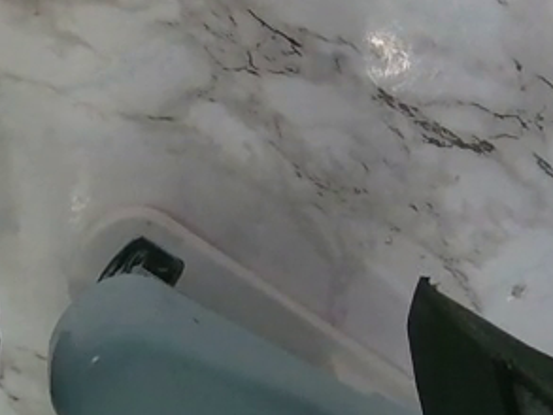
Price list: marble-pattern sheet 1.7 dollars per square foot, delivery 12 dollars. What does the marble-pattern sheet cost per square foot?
1.7 dollars
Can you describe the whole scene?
A smooth, rounded blue object is at the bottom of the view, next to a pale, rounded edge. Dark pieces show beside it and at the lower right. The surface behind is pale and marble-patterned, with dark veins and a bright reflection.
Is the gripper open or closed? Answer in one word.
Open
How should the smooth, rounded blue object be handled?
Hold it gently but firmly, since its smooth surface could slip.
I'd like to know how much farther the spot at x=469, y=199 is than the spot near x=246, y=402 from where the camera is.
About 4.1 centimetres.
